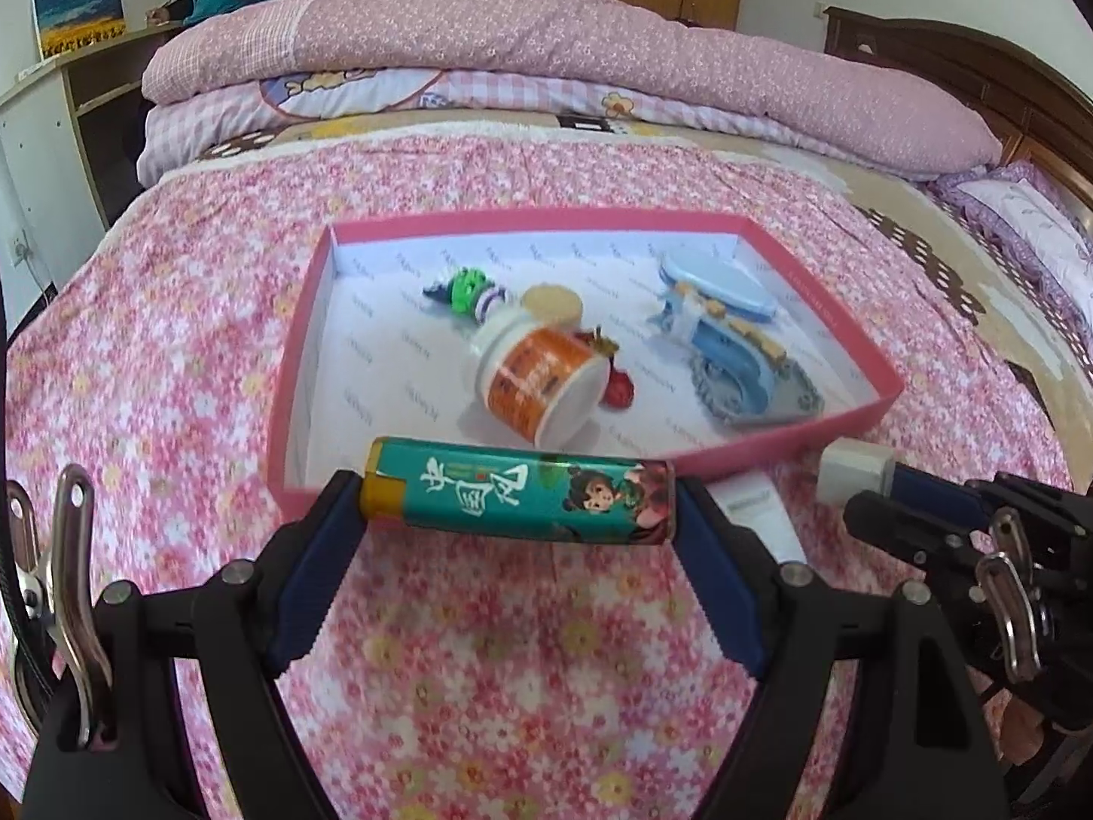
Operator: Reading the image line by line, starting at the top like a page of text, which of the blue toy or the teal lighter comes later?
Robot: the teal lighter
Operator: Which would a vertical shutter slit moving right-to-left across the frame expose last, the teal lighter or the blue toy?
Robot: the teal lighter
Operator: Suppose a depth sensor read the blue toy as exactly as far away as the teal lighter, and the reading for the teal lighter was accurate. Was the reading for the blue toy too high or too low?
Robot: too low
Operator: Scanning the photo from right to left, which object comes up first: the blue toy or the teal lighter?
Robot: the blue toy
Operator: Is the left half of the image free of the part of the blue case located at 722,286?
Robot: yes
